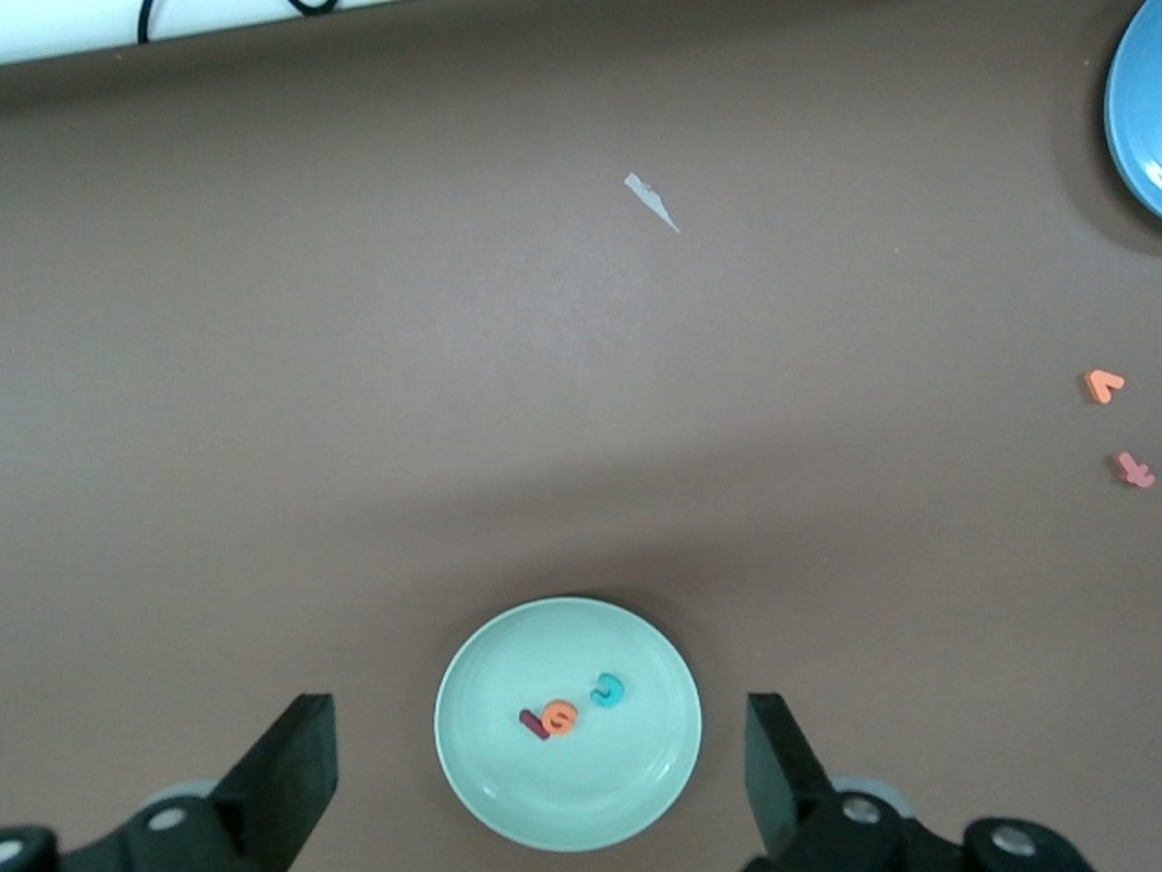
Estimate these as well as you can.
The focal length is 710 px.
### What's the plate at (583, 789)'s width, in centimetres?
19.5 cm wide.

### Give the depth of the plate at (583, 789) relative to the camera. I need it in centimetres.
It's roughly 54.1 cm from the lens.

